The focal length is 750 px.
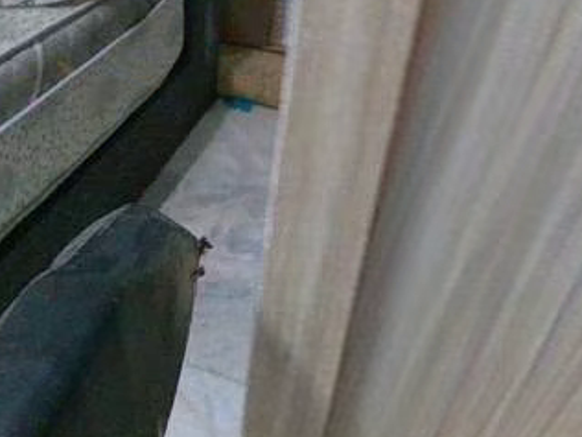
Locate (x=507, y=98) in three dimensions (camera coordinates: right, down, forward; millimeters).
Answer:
(26, -14, 86)

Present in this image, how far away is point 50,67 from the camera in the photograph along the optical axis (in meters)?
0.924

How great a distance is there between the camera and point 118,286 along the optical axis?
7.5cm

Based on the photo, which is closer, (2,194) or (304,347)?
(304,347)

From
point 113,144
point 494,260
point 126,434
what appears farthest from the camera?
point 113,144

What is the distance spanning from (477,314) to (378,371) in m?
0.018

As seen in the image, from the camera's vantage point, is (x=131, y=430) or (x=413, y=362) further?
(x=413, y=362)

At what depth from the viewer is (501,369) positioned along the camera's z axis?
11.0cm

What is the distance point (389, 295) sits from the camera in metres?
0.105

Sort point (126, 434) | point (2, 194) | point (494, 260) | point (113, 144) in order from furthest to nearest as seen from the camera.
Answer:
point (113, 144), point (2, 194), point (494, 260), point (126, 434)

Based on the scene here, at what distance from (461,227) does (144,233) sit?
1.61 inches

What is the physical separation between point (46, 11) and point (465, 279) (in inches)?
37.64

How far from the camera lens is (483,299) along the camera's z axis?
104mm

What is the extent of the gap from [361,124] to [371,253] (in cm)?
2.0

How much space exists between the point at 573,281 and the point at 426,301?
0.021 m

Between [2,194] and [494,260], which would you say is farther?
[2,194]

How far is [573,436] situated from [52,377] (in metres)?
0.084

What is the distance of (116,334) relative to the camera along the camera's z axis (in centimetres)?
7.2

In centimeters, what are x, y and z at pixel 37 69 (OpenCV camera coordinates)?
(-29.2, -17.3, 90.9)

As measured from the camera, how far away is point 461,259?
101 mm

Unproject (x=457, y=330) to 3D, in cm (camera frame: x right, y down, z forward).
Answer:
(2.4, 1.7, 10.8)

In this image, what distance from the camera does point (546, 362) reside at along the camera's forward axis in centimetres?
10.8

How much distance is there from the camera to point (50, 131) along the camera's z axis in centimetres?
93.4
